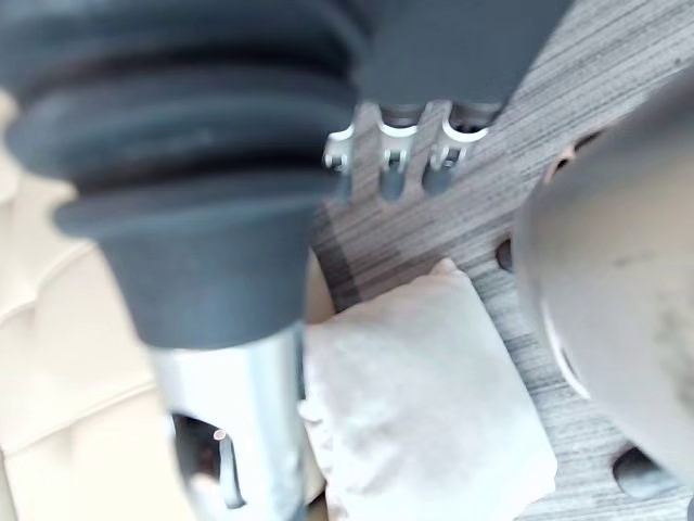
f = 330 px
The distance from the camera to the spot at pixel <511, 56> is 7.4cm.
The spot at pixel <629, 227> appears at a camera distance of 10.9cm.
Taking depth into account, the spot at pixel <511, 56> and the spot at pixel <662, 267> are 8.1cm apart.
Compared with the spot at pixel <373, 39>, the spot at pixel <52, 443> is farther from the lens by 38.6cm.
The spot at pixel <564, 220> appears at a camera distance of 14.0cm.
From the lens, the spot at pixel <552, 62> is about 52.6cm away.
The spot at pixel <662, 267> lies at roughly 10.0cm from the camera.
